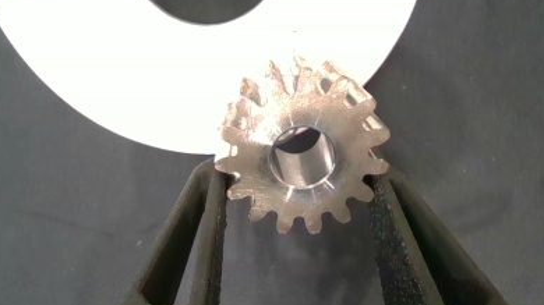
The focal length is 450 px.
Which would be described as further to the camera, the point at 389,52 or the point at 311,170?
the point at 389,52

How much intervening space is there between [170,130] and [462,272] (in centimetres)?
10.8

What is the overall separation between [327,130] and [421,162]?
0.089 meters

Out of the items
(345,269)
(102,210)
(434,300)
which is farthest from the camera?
(345,269)

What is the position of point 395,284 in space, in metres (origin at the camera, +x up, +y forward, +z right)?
(-0.029, 0.098, 0.027)

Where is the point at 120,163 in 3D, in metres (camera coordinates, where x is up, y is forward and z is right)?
(-0.004, 0.170, -0.058)

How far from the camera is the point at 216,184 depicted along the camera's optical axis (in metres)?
0.109

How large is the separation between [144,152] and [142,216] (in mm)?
28

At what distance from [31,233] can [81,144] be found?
0.045 metres

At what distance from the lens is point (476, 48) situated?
0.168m

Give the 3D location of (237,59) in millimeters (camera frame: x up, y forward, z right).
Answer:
(31, 155, -12)

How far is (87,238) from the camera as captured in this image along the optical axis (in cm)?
18.0

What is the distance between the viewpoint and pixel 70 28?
5.75 inches

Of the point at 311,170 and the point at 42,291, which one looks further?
the point at 42,291

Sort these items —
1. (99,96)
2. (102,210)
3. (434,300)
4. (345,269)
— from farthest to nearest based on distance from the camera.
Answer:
(345,269) > (102,210) > (99,96) > (434,300)

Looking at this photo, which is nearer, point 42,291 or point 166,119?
point 166,119

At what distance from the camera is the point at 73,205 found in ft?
0.572

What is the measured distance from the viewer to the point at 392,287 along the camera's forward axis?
9.9 centimetres

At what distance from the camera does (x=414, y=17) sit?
0.162 metres

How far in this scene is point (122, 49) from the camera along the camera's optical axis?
15.0 cm

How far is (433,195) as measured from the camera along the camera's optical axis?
0.619ft

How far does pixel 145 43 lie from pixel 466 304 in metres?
0.121

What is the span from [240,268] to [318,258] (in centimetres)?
3.4
